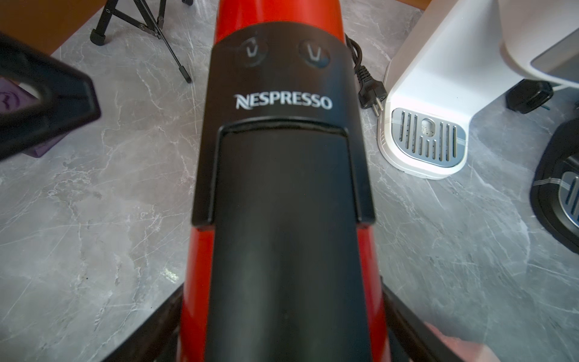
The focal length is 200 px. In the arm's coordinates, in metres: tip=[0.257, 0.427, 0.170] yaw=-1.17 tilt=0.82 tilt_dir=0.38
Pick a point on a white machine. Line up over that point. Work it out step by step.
White machine: at (475, 46)
Where the gripper would land: (280, 271)
Gap right in the picture ≈ 0.203 m
Gap up in the picture ≈ 0.212 m
Picture right, in the arm's axes = (cos(yaw), sin(yaw)) = (cos(-1.17), sin(-1.17)) = (0.390, -0.921)
Picture up, in the arm's axes = (-sin(yaw), cos(yaw)) = (0.921, 0.390)
Move = gap right * picture right + gap up * picture up = 0.203 * (0.390, -0.921) + 0.212 * (0.921, 0.390) = (0.274, -0.104) m
Goal = tip + move = (0.257, 0.427) + (0.274, -0.104) = (0.531, 0.323) m
Length of the move = sqrt(0.274^2 + (-0.104)^2) = 0.293 m
Lined up already (within 0.02 m)? 0.293 >= 0.02, so no
